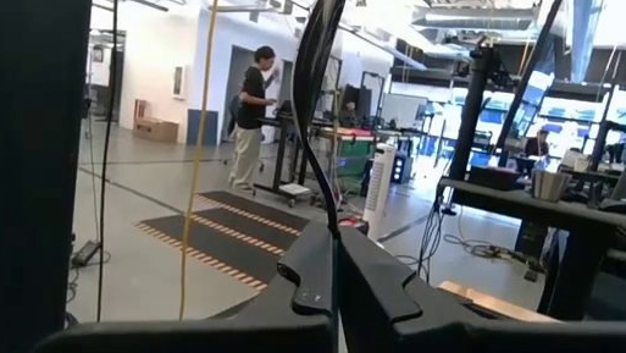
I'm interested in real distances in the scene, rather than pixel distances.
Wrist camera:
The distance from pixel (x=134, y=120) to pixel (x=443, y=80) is 4.19 m.
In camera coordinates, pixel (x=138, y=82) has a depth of 5.49 m.
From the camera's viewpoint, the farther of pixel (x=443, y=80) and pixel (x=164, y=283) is pixel (x=443, y=80).
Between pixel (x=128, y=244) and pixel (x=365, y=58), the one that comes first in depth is pixel (x=128, y=244).
